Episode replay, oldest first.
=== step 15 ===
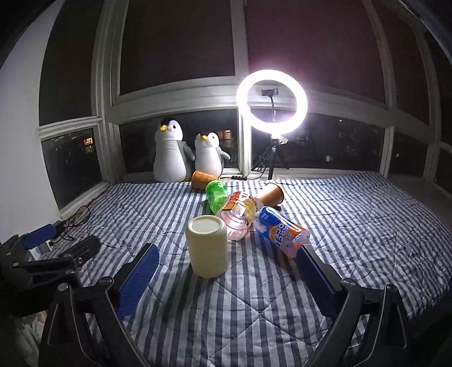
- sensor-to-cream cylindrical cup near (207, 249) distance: 27.7 cm.
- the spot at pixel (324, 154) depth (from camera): 81.2 cm.
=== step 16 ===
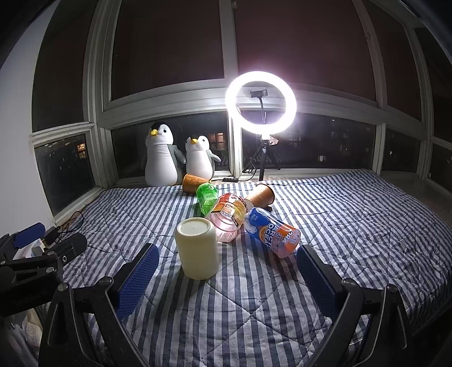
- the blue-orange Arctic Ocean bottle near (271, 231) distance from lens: 33.6 cm.
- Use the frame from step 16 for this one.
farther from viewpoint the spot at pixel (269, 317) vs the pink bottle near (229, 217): The pink bottle near (229, 217).
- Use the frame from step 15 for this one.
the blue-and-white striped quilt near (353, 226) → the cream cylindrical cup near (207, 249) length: 40.7 cm.
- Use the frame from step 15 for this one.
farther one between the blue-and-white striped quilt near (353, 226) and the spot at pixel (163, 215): The spot at pixel (163, 215).
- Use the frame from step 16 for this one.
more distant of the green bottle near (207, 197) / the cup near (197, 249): The green bottle.
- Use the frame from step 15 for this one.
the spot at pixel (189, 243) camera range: 28.5 cm.
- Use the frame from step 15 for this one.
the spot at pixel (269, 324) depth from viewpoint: 20.6 cm.
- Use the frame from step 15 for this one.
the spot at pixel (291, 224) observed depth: 33.5 cm.
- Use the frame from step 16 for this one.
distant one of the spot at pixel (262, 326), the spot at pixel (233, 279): The spot at pixel (233, 279).
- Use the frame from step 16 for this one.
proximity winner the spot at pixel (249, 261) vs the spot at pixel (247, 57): The spot at pixel (249, 261).
